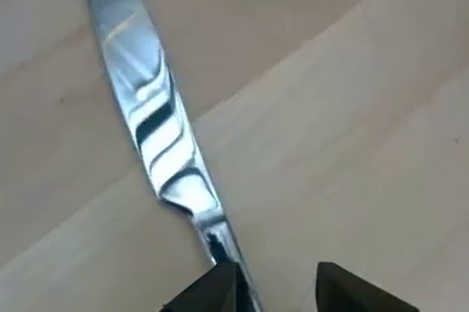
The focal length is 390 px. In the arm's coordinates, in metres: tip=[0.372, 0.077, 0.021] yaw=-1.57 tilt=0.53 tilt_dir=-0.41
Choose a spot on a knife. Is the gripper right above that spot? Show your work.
Knife: pixel (147, 98)
Going straight down, the gripper lands at: (242, 278)
Error right in the picture ≈ -0.033 m
Error up in the picture ≈ 0.060 m
Picture right, in the arm's axes = (cos(yaw), sin(yaw)) = (cos(-1.57), sin(-1.57)) = (0.001, -1.000)
Picture up, in the arm's axes = (-sin(yaw), cos(yaw)) = (1.000, 0.001)
Move = error right × picture right + error up × picture up = -0.033 × (0.001, -1.000) + 0.060 × (1.000, 0.001) = (0.060, 0.033) m
New position = tip + move = (0.372, 0.077) + (0.060, 0.033) = (0.432, 0.110) m
Distance to move = √(0.060² + 0.033²) = 0.068 m
Lined up (within 0.02 m)? 0.068 ≥ 0.02, so no
